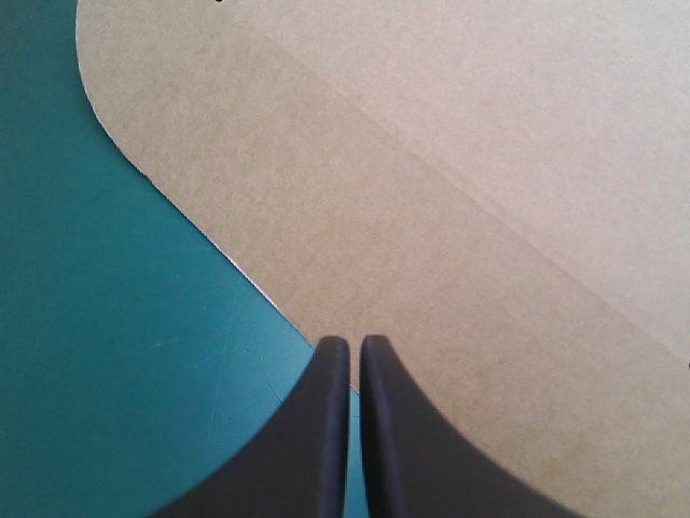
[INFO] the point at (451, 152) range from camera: 27cm
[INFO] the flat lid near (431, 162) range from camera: 27cm
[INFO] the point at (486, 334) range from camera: 24cm
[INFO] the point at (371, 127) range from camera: 28cm
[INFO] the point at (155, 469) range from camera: 23cm
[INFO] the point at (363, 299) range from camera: 25cm
